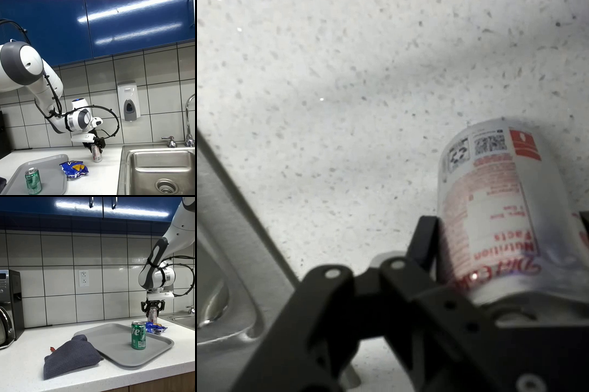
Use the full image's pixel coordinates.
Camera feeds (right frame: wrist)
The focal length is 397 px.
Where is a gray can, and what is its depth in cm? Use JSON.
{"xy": [494, 201], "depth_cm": 14.4}
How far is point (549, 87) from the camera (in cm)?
18.1
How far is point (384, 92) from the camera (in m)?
0.184
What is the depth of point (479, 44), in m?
0.171
